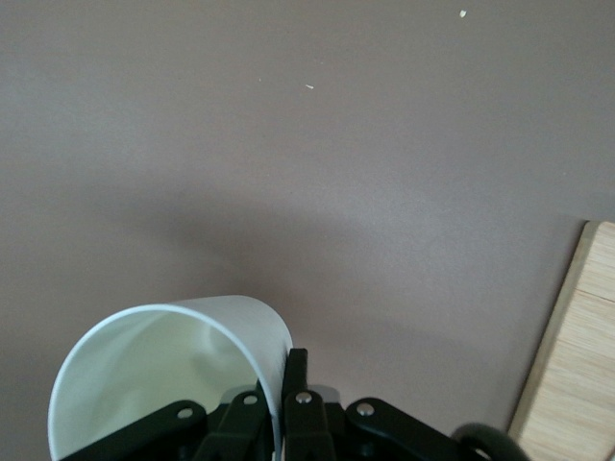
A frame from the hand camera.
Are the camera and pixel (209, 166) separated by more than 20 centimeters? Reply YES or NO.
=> YES.
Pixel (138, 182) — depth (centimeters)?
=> 29.7 centimeters.
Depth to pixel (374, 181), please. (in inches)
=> 11.2 inches.
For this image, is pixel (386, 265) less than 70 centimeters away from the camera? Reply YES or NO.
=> YES.
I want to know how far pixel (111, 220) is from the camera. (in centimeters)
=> 29.9 centimeters.
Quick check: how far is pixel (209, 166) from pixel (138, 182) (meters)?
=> 0.060 meters.
